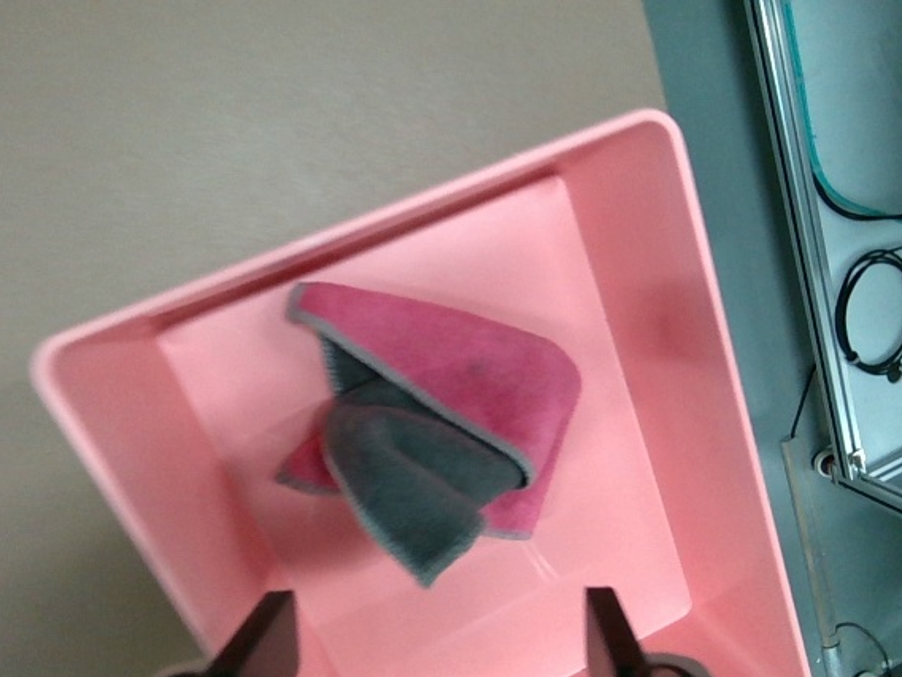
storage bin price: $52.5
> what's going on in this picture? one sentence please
a crumpled pink and grey cloth sits in a pink plastic bin, with two dark gripper fingers showing at the bottom edge.
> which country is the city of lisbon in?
portugal
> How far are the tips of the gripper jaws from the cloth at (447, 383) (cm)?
approx 15.9 cm
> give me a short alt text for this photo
two-tone cloth in a pink bin
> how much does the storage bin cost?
$52.5
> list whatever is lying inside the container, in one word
cloth
